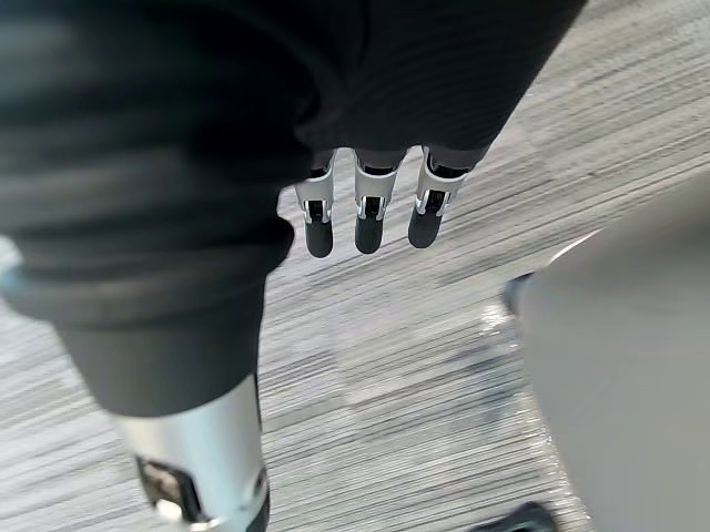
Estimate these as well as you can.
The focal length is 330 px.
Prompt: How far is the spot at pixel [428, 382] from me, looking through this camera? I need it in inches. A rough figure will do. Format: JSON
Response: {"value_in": 22}

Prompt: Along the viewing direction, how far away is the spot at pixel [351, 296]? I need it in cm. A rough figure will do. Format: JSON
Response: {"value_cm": 61}

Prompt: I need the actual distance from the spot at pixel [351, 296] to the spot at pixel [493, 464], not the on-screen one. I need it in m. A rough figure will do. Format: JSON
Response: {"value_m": 0.34}

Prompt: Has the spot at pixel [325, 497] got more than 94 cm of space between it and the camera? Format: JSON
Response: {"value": false}

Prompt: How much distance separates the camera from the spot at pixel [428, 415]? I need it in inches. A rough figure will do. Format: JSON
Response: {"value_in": 21}

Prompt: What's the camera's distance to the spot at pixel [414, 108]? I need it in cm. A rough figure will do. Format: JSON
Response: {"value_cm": 7}

